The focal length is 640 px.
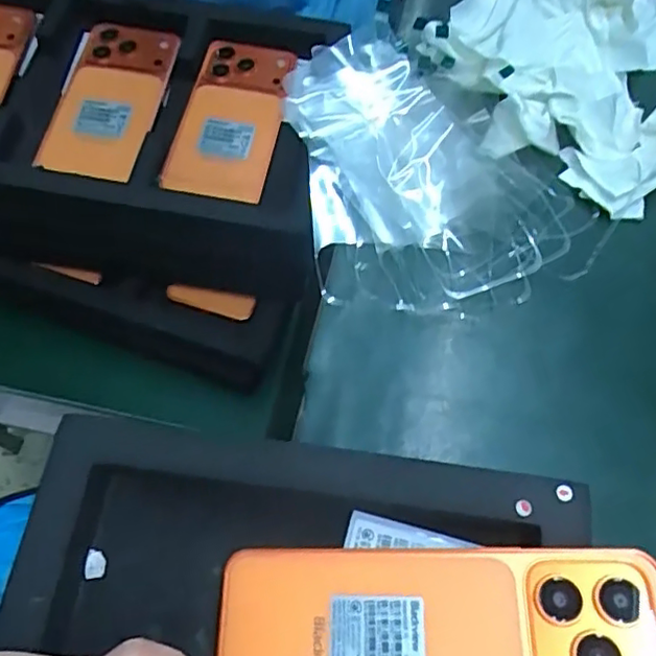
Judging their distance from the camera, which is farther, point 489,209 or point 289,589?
point 489,209

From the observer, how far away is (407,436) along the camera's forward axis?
0.304 meters

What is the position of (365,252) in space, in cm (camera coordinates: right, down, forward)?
(2.0, -4.0, 34.2)

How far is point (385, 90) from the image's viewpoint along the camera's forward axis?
36.7 cm

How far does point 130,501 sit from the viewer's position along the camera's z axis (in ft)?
0.874

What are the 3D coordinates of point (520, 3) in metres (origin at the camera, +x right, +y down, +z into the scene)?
(0.118, -0.198, 0.390)

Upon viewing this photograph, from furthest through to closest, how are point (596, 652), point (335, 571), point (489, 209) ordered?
point (489, 209) → point (335, 571) → point (596, 652)

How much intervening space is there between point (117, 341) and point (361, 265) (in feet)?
0.883

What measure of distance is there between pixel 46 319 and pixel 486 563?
41.0cm

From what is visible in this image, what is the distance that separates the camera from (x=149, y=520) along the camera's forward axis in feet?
0.876

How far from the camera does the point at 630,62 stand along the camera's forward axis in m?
0.385

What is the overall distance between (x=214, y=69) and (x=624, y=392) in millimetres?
378

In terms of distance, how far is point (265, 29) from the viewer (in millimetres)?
514

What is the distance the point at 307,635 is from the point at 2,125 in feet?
1.313

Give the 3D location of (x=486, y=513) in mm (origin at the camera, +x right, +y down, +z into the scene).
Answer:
(63, 74, 255)

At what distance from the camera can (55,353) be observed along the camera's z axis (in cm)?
52.9

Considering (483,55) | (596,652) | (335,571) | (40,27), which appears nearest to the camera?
(596,652)

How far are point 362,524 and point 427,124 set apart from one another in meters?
0.223

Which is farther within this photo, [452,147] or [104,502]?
[452,147]

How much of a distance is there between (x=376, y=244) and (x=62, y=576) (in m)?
0.215

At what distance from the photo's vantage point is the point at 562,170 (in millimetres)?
361

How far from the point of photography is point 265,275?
1.615 feet

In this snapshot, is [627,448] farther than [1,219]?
No
